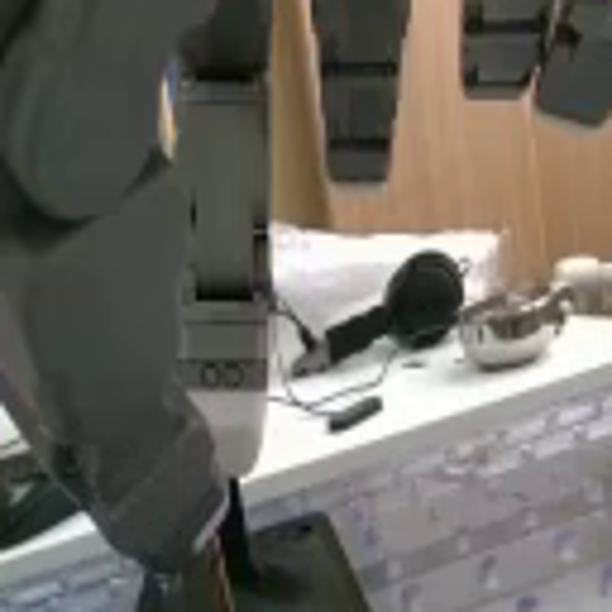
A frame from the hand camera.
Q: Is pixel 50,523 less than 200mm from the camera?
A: no
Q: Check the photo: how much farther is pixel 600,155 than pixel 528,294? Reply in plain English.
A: Estimated 1925mm.
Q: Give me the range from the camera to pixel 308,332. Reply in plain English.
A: The depth is 1002mm.
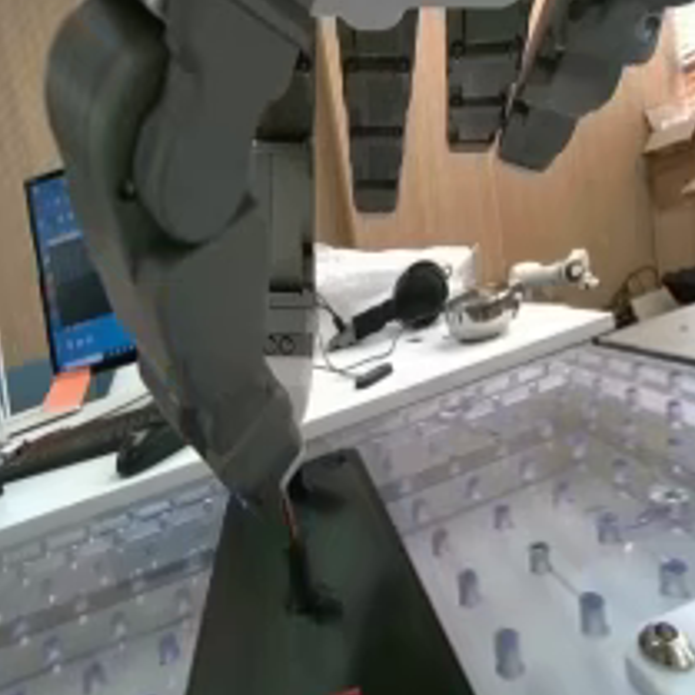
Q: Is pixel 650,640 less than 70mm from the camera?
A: no
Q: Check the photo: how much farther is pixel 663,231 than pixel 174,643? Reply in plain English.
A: Estimated 2596mm.
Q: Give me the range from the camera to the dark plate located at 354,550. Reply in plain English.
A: The depth is 158mm.
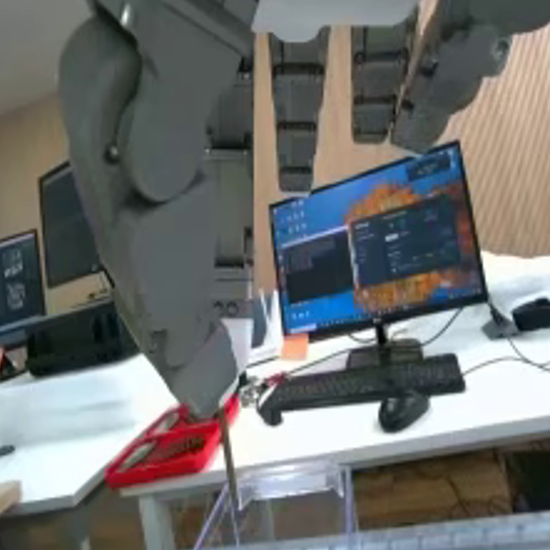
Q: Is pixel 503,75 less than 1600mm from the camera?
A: no
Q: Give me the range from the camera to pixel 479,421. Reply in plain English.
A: The depth is 538mm.
